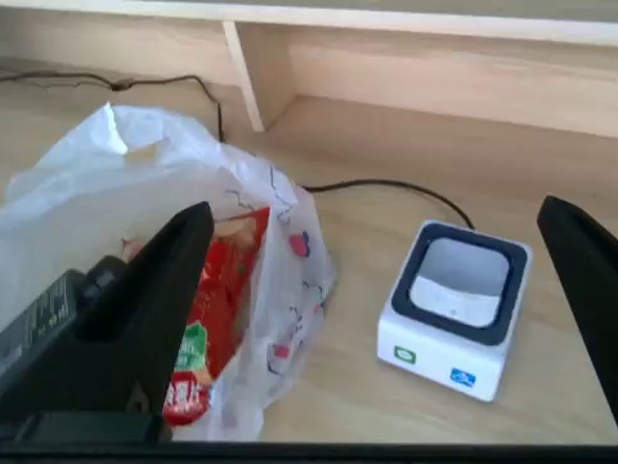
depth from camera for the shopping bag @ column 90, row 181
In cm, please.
That's 39.7 centimetres.

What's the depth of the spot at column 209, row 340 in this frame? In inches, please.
Its depth is about 11.9 inches.

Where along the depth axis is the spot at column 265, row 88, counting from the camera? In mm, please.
About 597 millimetres.

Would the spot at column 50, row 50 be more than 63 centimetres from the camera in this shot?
Yes.

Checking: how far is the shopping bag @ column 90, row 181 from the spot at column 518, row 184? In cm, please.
44.4 centimetres

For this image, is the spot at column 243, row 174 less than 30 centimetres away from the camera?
No.

